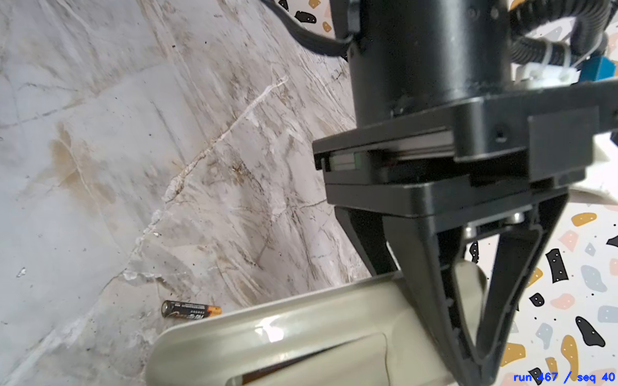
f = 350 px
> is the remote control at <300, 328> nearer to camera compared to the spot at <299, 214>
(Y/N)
Y
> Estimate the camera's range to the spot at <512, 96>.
8 centimeters
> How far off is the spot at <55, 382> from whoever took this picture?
19 centimeters
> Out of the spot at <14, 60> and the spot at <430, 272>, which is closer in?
the spot at <430, 272>
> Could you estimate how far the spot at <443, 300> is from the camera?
11 centimeters
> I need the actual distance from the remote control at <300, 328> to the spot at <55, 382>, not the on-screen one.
16 centimeters
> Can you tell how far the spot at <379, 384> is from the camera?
12 centimeters
